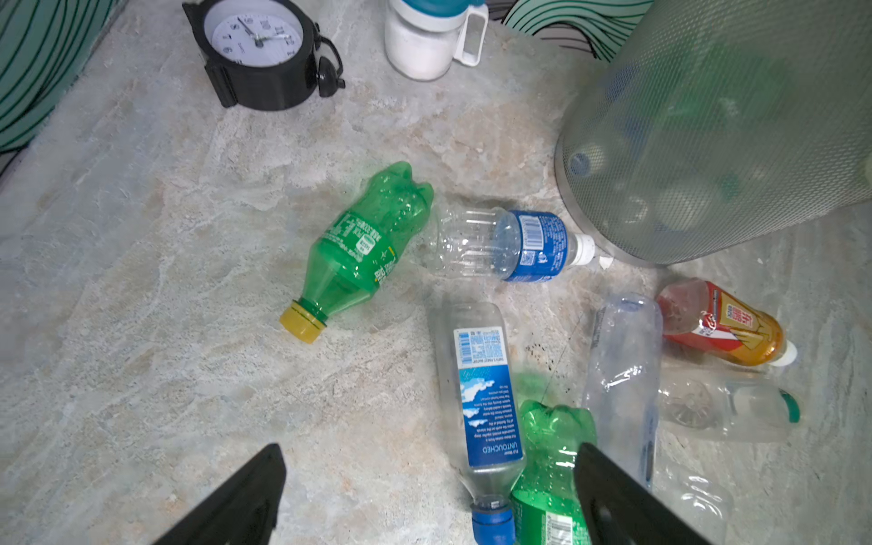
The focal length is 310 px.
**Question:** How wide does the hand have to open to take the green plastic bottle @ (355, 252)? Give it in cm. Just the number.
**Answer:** 5.6

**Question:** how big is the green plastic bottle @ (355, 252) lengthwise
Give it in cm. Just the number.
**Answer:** 14.9

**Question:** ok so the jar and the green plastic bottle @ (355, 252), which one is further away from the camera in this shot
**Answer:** jar

